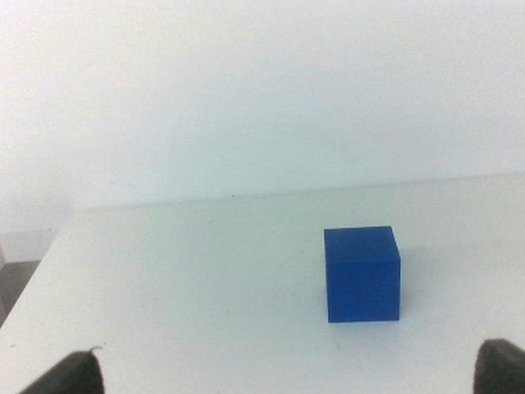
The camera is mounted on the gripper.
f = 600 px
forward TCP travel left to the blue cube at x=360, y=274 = 265 mm
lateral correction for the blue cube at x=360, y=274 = right
